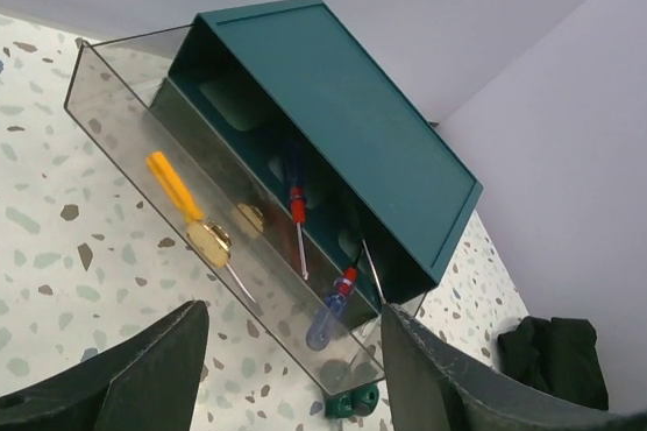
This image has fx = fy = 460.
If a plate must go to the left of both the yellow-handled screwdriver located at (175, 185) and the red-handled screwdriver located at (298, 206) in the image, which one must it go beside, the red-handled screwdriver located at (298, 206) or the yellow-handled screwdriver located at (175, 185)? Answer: The yellow-handled screwdriver
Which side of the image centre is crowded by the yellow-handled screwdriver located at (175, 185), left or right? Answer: Left
